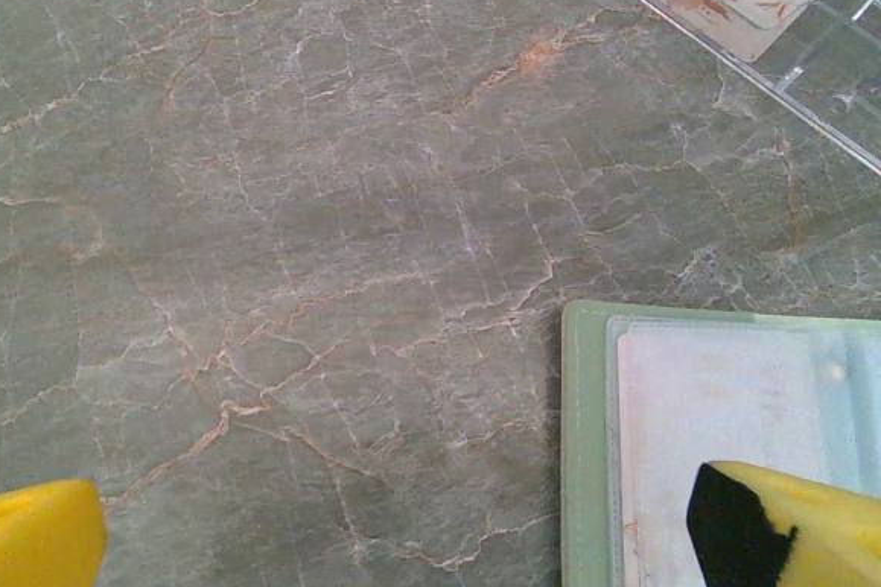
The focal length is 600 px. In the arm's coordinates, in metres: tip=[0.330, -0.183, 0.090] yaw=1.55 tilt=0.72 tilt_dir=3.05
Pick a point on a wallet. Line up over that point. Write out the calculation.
Wallet: at (588, 470)
Where the gripper would land: (383, 469)
Gap right in the picture ≈ 0.057 m
Gap up in the picture ≈ -0.002 m
Picture right, in the arm's axes = (cos(yaw), sin(yaw)) = (cos(1.55), sin(1.55)) = (0.021, 1.000)
Picture up, in the arm's axes = (-sin(yaw), cos(yaw)) = (-1.000, 0.021)
Move = gap right · picture right + gap up · picture up = 0.057 · (0.021, 1.000) + (-0.002) · (-1.000, 0.021) = (0.003, 0.057) m
Target = tip + move = (0.330, -0.183) + (0.003, 0.057) = (0.333, -0.126) m
Length of the move = √(0.003² + 0.057²) = 0.057 m
Lined up before moving (within 0.02 m)? 0.057 ≥ 0.02, so no
